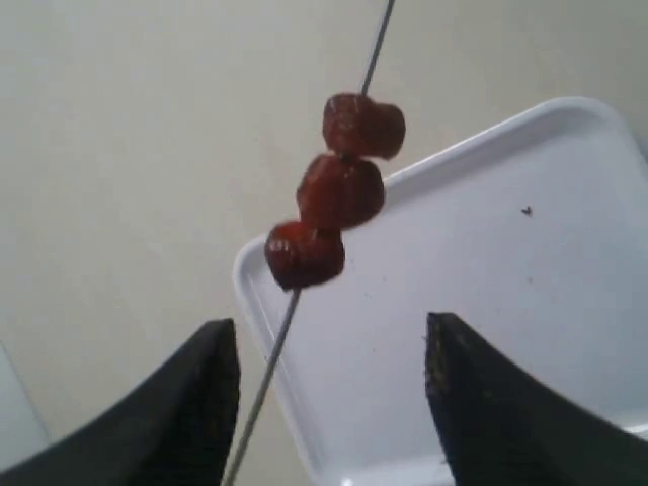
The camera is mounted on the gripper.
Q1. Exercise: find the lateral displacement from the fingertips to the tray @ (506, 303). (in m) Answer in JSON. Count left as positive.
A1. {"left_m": -0.107}

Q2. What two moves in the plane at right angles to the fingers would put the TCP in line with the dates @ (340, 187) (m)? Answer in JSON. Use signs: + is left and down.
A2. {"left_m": -0.004, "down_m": -0.026}

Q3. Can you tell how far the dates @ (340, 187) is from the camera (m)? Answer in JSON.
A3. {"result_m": 0.159}

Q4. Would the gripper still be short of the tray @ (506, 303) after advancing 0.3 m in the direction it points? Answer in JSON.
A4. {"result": false}

